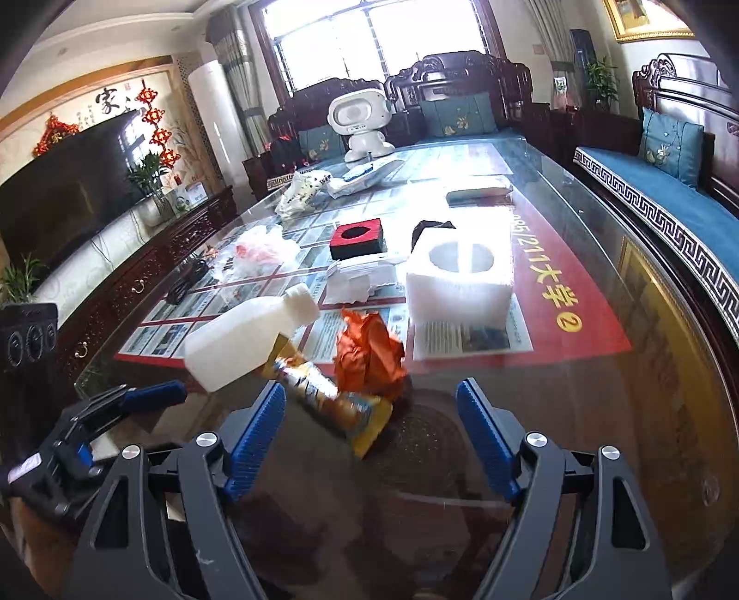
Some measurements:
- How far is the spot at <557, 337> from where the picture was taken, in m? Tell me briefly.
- The distance from the camera to the spot at <557, 337> is 0.194 m.
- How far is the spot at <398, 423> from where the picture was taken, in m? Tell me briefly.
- The distance from the camera to the spot at <398, 423> is 0.182 m.
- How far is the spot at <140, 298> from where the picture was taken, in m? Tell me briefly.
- The distance from the camera to the spot at <140, 298> is 1.249 m.
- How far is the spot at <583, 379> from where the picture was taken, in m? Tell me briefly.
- The distance from the camera to the spot at <583, 379> is 0.158 m.
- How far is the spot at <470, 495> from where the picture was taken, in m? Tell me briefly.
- The distance from the camera to the spot at <470, 495> is 0.130 m.
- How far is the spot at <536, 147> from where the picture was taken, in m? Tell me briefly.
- The distance from the camera to the spot at <536, 147> is 1.237 m.
